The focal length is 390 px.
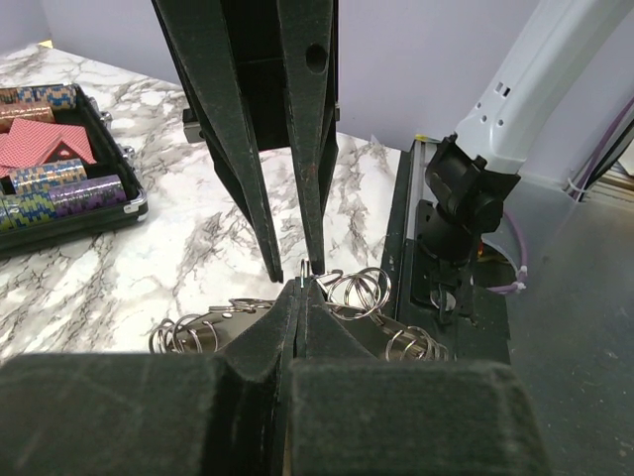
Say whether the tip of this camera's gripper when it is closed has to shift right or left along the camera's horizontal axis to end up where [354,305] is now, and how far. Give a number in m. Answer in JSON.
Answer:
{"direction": "right", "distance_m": 0.043}

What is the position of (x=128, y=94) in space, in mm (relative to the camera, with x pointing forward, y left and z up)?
(645, 321, 248)

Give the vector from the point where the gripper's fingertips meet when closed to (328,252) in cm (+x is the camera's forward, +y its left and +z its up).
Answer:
(31.7, -1.7, 0.7)

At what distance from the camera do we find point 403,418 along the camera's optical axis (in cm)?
3.0

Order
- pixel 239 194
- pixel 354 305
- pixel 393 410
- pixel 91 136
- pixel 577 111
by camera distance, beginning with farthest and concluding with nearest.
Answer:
pixel 577 111 → pixel 91 136 → pixel 354 305 → pixel 239 194 → pixel 393 410

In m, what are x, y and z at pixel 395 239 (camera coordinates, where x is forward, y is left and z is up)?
(0.508, -0.099, 0.004)

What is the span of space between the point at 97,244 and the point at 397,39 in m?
0.530

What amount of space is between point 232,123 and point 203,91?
0.047 feet

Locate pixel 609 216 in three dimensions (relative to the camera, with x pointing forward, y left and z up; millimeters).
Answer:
(653, -493, 44)

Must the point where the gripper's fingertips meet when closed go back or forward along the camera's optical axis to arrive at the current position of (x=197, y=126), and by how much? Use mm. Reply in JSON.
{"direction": "forward", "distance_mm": 38}

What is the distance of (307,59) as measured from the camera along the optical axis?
0.137 m

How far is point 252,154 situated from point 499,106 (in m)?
0.297

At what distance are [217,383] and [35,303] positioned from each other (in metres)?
0.395

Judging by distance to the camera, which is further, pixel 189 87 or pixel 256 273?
pixel 256 273

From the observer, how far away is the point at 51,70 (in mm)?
654

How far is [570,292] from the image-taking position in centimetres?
49.4

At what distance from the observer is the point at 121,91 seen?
64.6cm

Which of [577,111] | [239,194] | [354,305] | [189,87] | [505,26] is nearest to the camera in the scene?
[189,87]

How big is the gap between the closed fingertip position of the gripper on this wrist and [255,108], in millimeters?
85

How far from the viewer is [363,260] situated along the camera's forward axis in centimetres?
46.7

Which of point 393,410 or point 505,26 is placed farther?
point 505,26

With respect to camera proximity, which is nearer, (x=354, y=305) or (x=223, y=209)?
(x=354, y=305)

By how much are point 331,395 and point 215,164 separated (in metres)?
0.175

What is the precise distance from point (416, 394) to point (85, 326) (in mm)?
379

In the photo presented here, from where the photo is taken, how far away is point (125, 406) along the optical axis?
3.1 centimetres

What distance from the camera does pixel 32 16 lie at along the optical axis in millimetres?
707

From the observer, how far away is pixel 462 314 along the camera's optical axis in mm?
429
